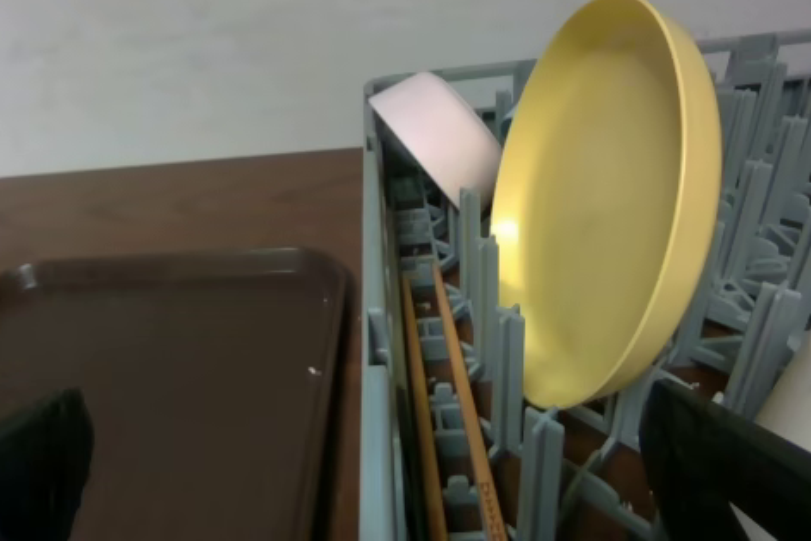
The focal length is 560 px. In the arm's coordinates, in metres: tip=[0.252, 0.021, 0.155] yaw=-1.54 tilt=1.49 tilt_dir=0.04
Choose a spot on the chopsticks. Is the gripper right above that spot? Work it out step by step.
Chopsticks: at (462, 381)
Where the gripper would land: below the picture
Error right in the picture ≈ 0.035 m
Error up in the picture ≈ 0.147 m
Picture right, in the arm's axes = (cos(yaw), sin(yaw)) = (cos(-1.54), sin(-1.54)) = (0.031, -1.000)
Picture up, in the arm's axes = (-sin(yaw), cos(yaw)) = (1.000, 0.031)
Move = error right × picture right + error up × picture up = 0.035 × (0.031, -1.000) + 0.147 × (1.000, 0.031) = (0.148, -0.030) m
New position = tip + move = (0.252, 0.021) + (0.148, -0.030) = (0.400, -0.009) m
Length of the move = √(0.148² + (-0.030)²) = 0.151 m
Lined up (within 0.02 m)? 0.151 ≥ 0.02, so no
